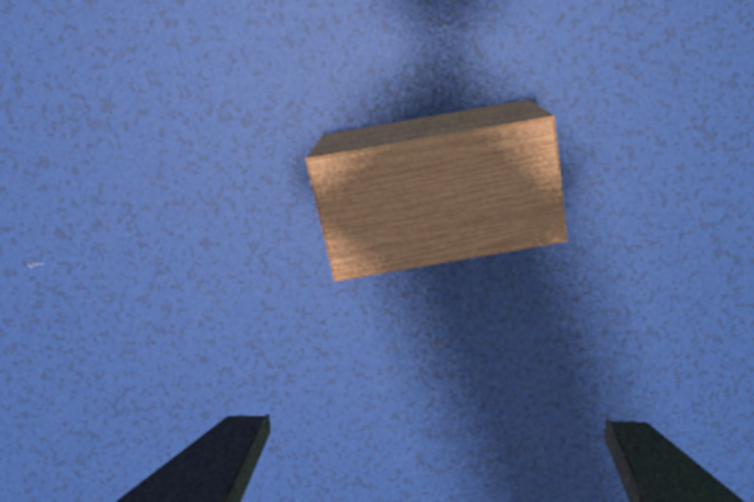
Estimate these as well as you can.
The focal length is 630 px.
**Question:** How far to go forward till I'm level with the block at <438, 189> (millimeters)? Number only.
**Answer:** 137

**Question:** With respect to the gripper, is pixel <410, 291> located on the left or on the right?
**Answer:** left

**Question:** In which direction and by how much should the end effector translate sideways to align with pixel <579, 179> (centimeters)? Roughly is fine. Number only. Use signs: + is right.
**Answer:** +7

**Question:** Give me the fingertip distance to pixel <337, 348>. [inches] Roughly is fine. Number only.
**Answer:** 9

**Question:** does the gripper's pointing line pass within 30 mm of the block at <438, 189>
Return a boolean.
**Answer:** true

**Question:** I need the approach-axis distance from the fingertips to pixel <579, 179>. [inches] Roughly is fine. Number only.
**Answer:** 8

